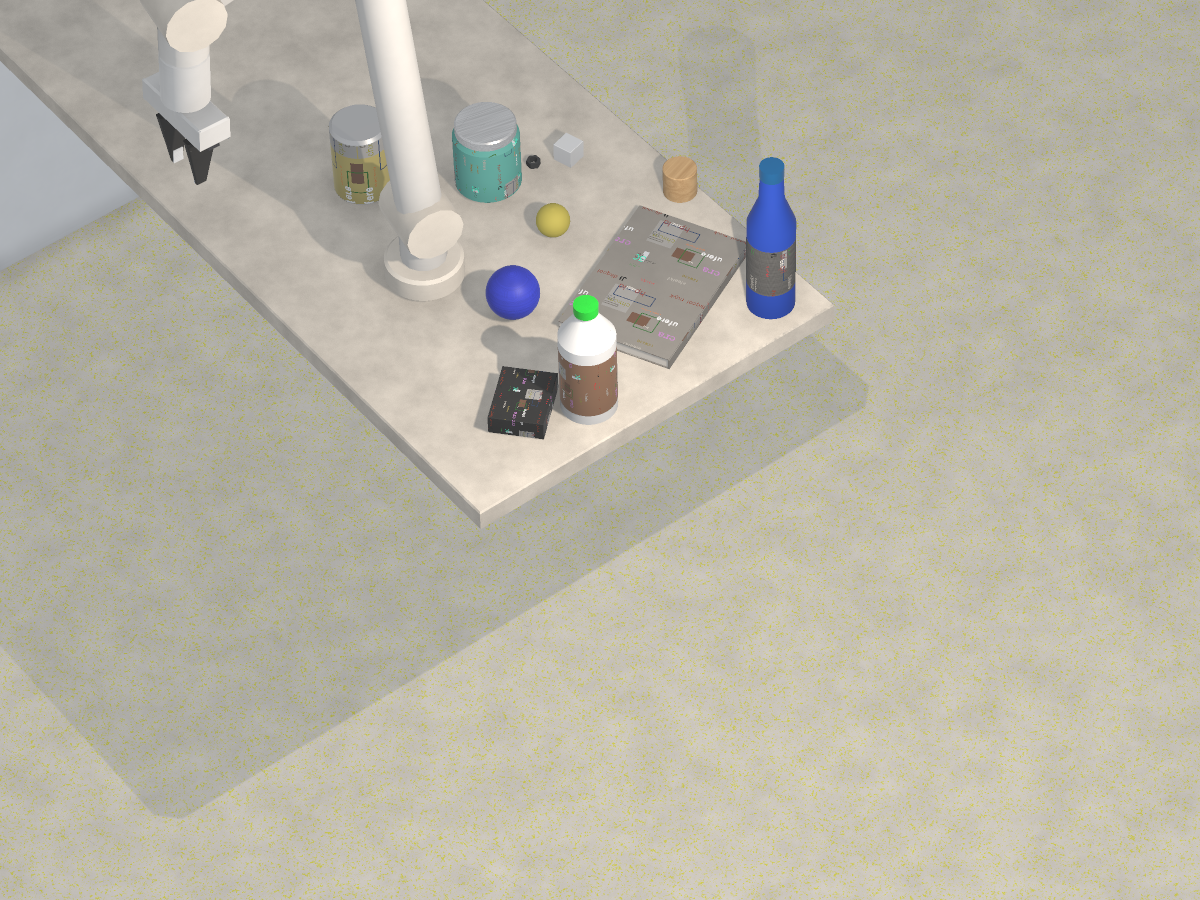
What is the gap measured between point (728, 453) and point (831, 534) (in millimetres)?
205

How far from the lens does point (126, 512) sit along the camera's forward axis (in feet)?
20.496

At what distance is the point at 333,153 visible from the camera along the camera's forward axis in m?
5.640

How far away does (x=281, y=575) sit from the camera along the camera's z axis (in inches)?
242.68

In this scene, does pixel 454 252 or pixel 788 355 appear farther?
pixel 788 355

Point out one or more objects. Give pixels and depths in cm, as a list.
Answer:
- book [660,283]: 555.8 cm
- bottle [771,246]: 544.2 cm

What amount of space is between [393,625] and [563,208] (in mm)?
756

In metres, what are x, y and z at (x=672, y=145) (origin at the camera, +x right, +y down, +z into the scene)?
(0.107, -0.450, 6.712)

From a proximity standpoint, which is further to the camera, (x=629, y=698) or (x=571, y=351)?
(x=629, y=698)

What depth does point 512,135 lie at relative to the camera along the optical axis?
18.439 ft

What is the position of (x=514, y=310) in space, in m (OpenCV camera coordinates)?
(-0.104, -0.169, 5.505)

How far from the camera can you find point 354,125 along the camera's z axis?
5622mm

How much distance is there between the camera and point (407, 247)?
18.038 feet

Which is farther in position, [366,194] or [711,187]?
[711,187]

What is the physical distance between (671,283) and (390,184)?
0.365m

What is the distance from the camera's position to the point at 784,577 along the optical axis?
20.150ft

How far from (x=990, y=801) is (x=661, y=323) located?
0.830 metres

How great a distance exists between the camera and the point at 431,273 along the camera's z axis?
18.215 ft
